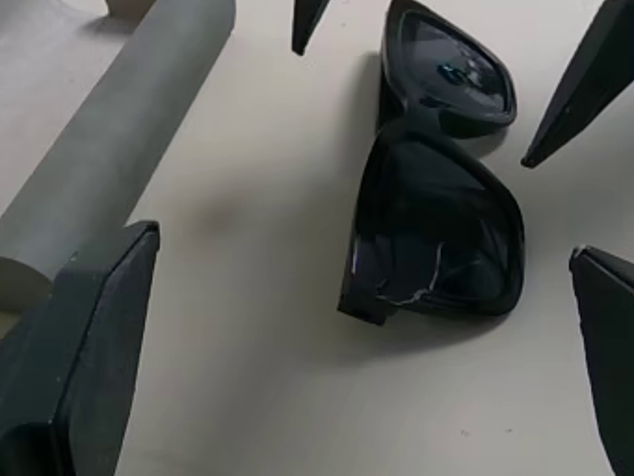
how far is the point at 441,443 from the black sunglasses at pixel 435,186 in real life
79 millimetres.
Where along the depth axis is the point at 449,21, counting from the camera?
309 millimetres.
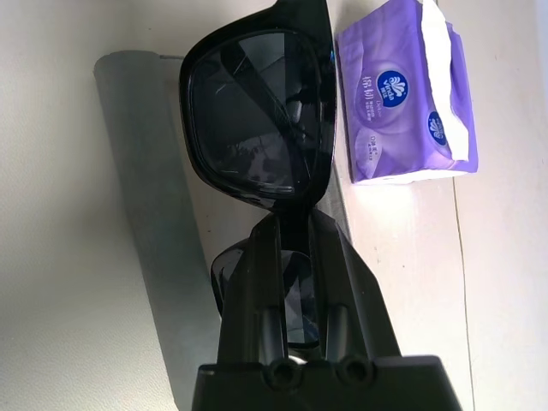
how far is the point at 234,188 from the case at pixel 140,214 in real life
59 millimetres.
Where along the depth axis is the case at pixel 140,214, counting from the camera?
153 millimetres.
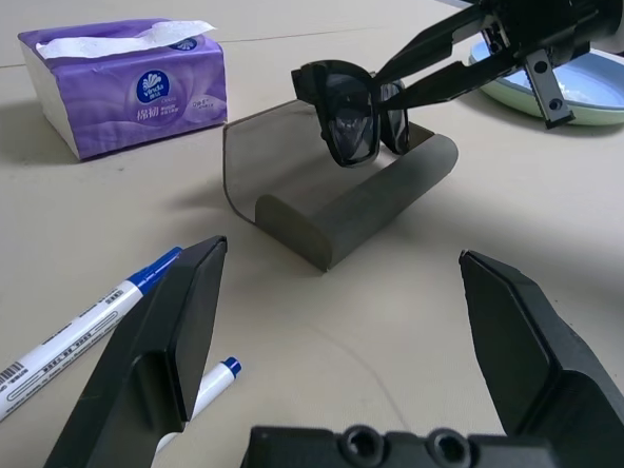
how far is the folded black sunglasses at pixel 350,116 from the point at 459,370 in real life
140 millimetres.
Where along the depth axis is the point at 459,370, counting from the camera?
188 millimetres.
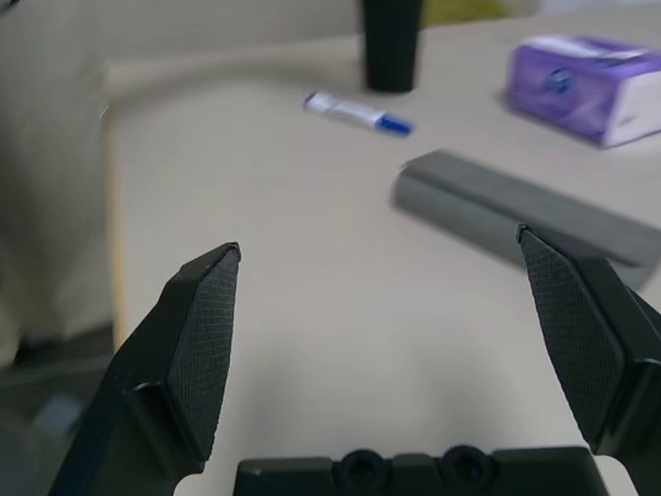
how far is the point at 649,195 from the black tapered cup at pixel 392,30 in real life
290 millimetres.
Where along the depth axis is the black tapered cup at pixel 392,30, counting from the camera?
493 millimetres.
